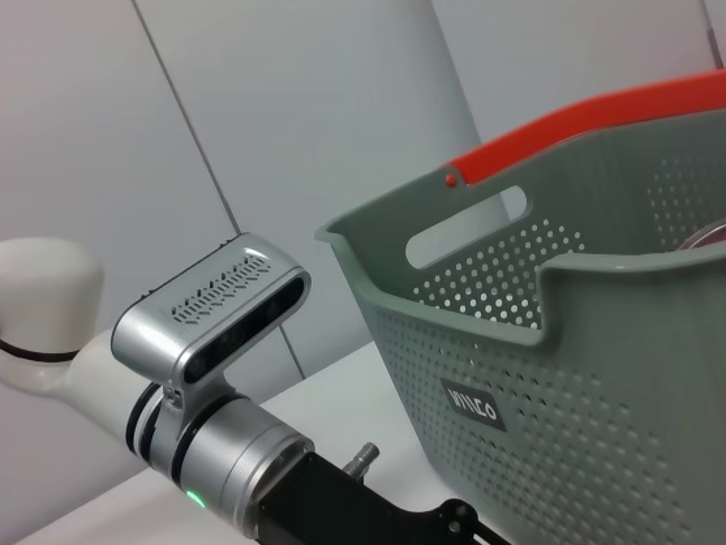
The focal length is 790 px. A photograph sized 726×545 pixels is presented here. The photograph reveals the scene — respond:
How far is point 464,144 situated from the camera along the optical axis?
3.027ft

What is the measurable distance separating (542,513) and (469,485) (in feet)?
0.277

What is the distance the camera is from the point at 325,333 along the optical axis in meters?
0.885

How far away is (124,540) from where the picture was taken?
659 mm

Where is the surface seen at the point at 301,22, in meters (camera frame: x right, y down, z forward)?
(-0.065, -0.265, 0.835)

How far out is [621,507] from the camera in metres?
0.335

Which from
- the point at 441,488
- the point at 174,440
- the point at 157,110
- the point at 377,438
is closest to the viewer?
the point at 174,440

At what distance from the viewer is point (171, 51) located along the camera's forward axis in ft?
2.584

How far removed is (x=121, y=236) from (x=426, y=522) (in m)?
0.505

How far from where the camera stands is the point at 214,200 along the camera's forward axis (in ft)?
2.692

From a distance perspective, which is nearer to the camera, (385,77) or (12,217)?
(12,217)

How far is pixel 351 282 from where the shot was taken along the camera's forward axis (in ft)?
1.580

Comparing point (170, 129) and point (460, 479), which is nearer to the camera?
point (460, 479)

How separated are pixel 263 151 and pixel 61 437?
35.1cm

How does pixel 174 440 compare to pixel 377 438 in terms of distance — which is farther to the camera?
pixel 377 438

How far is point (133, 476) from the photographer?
800 millimetres

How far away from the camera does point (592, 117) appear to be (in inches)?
24.18

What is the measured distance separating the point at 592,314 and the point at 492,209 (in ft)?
2.145

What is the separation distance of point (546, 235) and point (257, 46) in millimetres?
381

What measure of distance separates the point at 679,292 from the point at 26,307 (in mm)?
407

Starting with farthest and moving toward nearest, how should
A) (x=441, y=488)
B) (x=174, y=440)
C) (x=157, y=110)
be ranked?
(x=157, y=110) → (x=441, y=488) → (x=174, y=440)

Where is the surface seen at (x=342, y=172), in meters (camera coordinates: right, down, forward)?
(-0.023, -0.111, 0.873)

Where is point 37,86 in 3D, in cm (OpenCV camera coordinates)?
(-30.7, -17.5, 74.3)
